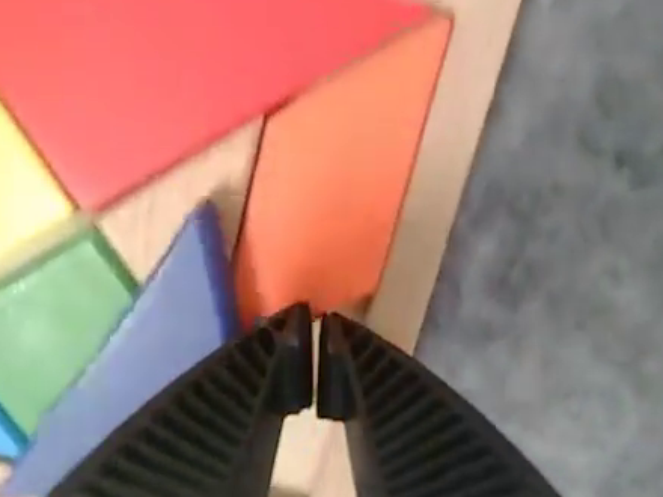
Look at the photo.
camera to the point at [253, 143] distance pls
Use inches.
About 4.5 in from the camera.
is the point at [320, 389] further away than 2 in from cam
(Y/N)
Y
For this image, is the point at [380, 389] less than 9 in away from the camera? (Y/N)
Y
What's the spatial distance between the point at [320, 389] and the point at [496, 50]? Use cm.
6.3 cm
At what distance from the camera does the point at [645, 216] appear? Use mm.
I'd say 126 mm.
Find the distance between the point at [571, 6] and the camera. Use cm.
Around 11.5 cm.
